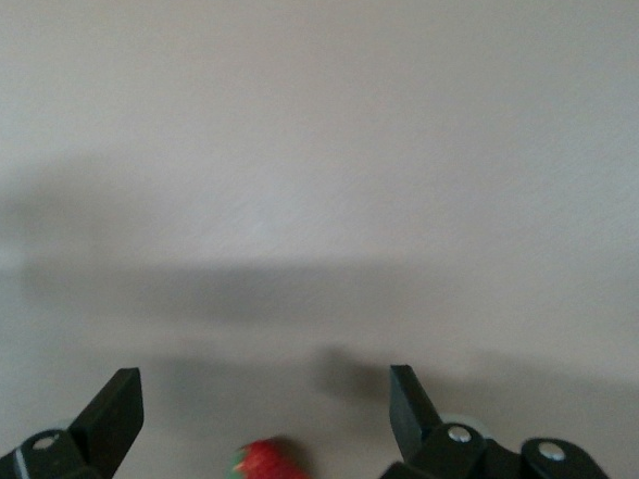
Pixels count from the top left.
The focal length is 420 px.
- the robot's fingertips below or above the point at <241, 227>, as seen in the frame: Below.
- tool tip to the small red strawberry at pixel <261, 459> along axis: 4.5 cm.
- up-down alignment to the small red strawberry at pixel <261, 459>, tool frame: Down 7.0 cm.
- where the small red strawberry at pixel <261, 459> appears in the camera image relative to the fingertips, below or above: Below.
